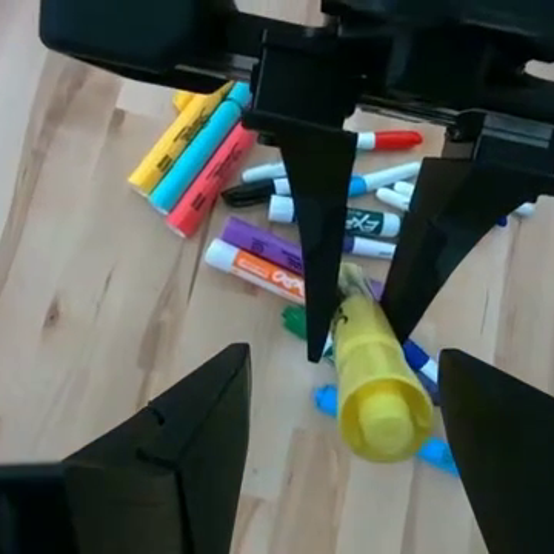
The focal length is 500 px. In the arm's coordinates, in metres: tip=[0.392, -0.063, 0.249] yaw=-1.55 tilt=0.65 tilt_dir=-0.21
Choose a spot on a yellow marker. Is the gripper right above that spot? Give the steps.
Yellow marker: pixel (385, 402)
Going straight down, the gripper lands at: (352, 368)
Error right in the image ≈ 0.002 m
Error up in the image ≈ -0.008 m
Image right, in the arm's axes = (cos(yaw), sin(yaw)) = (cos(-1.55), sin(-1.55)) = (0.021, -1.000)
Image up, in the arm's axes = (-sin(yaw), cos(yaw)) = (1.000, 0.021)
Move = error right × image right + error up × image up = 0.002 × (0.021, -1.000) + (-0.008) × (1.000, 0.021) = (-0.008, -0.002) m
New position = tip + move = (0.392, -0.063) + (-0.008, -0.002) = (0.384, -0.065) m
Distance to move = √((-0.008)² + (-0.002)²) = 0.008 m
Lined up (within 0.02 m)? 0.008 < 0.02, so yes
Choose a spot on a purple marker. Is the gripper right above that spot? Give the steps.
Purple marker: pixel (248, 237)
Going straight down, the gripper lands at: (352, 368)
Error right in the image ≈ -0.015 m
Error up in the image ≈ 0.109 m
Image right, in the arm's axes = (cos(yaw), sin(yaw)) = (cos(-1.55), sin(-1.55)) = (0.021, -1.000)
Image up, in the arm's axes = (-sin(yaw), cos(yaw)) = (1.000, 0.021)
Move = error right × image right + error up × image up = -0.015 × (0.021, -1.000) + 0.109 × (1.000, 0.021) = (0.109, 0.017) m
New position = tip + move = (0.392, -0.063) + (0.109, 0.017) = (0.501, -0.046) m
Distance to move = √(0.109² + 0.017²) = 0.110 m
Lined up (within 0.02 m)? 0.110 ≥ 0.02, so no
